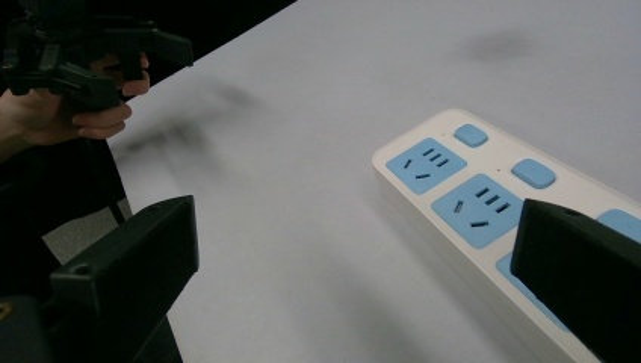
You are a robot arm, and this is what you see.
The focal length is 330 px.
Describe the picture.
Between two dark gripper jaws, a white power strip with blue sockets and buttons lies on a pale grey table, while a hand at the upper left holds a black device.
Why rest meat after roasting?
To help it keep its juices
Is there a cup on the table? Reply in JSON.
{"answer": "no"}
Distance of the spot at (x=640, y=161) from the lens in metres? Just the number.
0.178
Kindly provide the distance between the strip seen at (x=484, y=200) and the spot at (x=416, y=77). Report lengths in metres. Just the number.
0.176
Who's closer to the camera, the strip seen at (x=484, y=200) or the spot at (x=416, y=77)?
strip seen at (x=484, y=200)
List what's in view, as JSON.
["power strip", "table", "gripper jaws", "hand", "black handheld device"]
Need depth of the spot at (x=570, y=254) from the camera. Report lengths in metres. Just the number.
0.073
